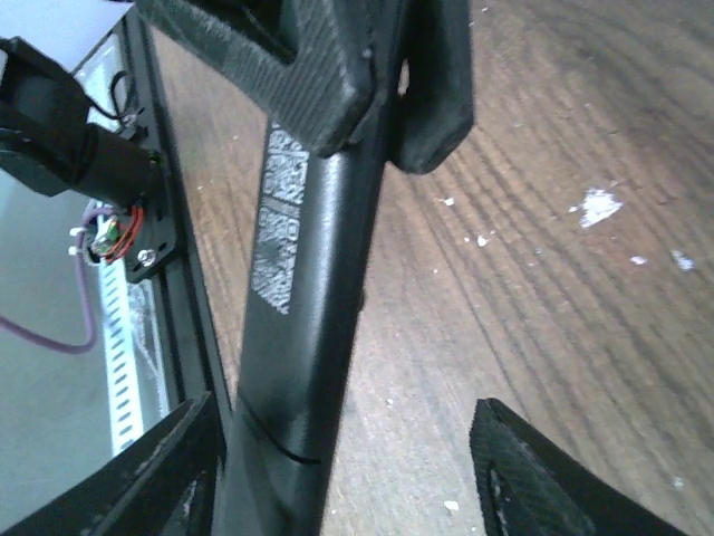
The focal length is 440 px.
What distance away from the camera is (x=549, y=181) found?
0.752 ft

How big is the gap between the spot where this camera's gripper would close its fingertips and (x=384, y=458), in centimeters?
15.8

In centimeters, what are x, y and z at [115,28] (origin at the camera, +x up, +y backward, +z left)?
(31.8, -57.3, 31.8)

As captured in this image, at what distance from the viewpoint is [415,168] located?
0.254 ft

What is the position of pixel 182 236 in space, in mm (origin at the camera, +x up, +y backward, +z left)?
(27, -374, 148)

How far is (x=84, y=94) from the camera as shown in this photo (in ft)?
1.15

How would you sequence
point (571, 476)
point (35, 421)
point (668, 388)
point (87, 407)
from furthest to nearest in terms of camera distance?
point (35, 421), point (87, 407), point (668, 388), point (571, 476)

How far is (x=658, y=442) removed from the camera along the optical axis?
0.18 metres

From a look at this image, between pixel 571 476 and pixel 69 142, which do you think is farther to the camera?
pixel 69 142

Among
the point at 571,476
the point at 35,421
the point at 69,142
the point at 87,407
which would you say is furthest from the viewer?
the point at 35,421

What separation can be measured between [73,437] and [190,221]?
217mm

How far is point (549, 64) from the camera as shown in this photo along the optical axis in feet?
0.81

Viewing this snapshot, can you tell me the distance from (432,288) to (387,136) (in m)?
0.18

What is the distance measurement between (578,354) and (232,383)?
0.727 ft

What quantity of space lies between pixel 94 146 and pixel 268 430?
0.36 m

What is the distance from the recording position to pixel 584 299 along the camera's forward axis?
0.677 ft

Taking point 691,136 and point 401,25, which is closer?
point 401,25

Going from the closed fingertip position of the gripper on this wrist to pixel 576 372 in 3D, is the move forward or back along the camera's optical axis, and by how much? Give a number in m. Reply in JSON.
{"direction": "forward", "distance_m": 0.105}

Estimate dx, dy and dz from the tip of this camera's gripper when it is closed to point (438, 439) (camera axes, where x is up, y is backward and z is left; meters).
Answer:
(-0.054, -0.129, -0.042)

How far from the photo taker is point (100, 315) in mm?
409

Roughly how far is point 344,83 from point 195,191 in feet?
1.19

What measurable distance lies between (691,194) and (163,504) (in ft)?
0.77

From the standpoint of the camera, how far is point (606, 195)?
213 mm

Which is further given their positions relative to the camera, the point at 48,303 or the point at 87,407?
the point at 48,303

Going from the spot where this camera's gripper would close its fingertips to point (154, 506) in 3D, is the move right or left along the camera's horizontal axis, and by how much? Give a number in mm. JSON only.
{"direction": "left", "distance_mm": 28}

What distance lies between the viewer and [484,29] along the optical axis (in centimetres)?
27.5

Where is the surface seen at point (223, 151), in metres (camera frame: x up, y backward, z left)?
(0.103, -0.382, 0.115)
